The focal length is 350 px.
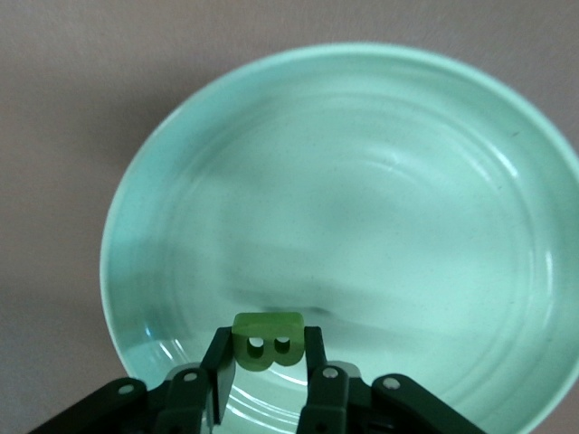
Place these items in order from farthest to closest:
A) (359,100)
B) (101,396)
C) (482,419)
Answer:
(482,419), (359,100), (101,396)

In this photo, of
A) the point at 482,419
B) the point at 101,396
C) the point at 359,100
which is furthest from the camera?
the point at 482,419

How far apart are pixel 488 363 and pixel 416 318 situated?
3.9 cm

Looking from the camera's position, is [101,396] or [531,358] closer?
[101,396]

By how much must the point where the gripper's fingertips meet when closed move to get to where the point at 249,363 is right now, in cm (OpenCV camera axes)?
(-0.7, 0.2, -1.4)

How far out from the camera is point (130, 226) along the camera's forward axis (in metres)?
0.14

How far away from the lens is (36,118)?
0.15 m

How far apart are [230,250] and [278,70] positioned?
79mm

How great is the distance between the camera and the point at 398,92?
12.9 centimetres

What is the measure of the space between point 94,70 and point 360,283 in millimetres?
145

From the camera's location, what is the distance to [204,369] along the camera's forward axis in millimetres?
121

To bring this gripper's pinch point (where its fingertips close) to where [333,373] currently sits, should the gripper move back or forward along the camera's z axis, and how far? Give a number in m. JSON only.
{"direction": "back", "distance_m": 0.049}

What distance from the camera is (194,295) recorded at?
163 millimetres

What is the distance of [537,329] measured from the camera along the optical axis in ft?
0.49

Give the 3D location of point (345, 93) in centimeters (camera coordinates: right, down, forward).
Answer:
(2.0, -4.7, 13.2)

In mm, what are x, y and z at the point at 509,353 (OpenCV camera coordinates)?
(98, 61, 156)

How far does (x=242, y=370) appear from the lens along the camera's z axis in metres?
0.17

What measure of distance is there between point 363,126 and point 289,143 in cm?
3.0

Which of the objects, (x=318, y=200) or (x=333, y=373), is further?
(x=318, y=200)

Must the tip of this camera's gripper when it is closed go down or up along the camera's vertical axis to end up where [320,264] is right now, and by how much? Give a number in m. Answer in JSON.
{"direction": "up", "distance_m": 0.039}

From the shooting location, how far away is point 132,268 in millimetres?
147

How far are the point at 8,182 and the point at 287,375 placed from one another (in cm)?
16.0

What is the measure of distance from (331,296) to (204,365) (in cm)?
6.4

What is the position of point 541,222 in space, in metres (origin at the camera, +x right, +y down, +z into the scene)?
(0.099, 0.002, 0.138)

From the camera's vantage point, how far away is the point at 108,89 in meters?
0.14

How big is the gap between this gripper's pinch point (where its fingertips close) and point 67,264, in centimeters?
10.6
